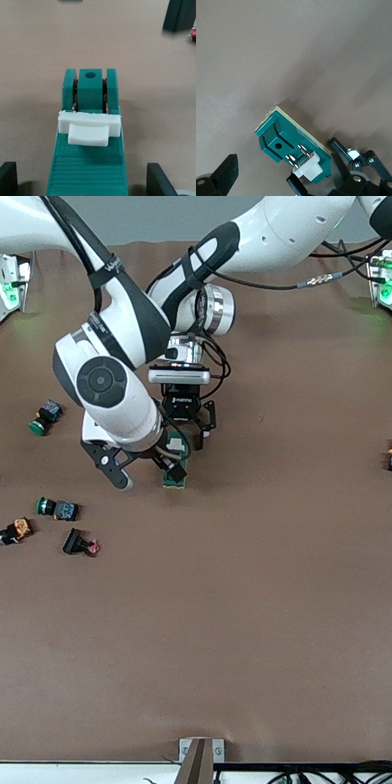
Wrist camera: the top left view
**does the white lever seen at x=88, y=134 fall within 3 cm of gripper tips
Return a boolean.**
false

